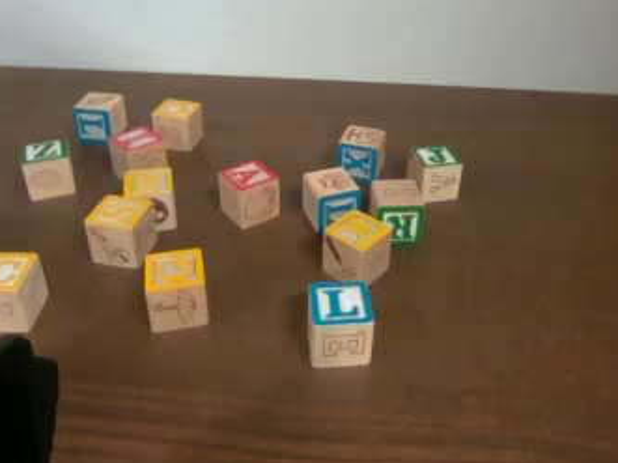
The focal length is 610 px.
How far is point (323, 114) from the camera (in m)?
0.569
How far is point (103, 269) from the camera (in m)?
0.370
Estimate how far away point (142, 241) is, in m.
0.372
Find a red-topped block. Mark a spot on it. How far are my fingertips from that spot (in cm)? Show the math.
Where the fingertips would meet: at (335, 374), depth ≈ 9.5 cm
Red-topped block: at (249, 191), depth ≈ 40.0 cm
Ahead = object depth − fingertip depth = 40.0 − 9.5 = 30.5 cm
Right of the fingertips ≈ -5.7 cm
Down from the fingertips ≈ -0.9 cm
Straight-line distance = √(ahead² + right² + down²) = √(30.5² + (-5.7)² + (-0.9)²) = 31.0 cm
